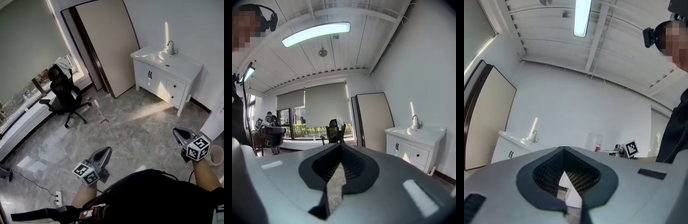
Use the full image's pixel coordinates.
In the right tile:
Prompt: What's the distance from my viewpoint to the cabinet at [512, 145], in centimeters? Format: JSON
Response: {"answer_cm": 108.7}

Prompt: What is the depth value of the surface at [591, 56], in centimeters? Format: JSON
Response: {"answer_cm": 154.9}

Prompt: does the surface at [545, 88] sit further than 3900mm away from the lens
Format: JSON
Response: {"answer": false}

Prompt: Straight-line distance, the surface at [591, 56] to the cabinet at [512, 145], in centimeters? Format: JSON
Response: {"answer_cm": 225.3}

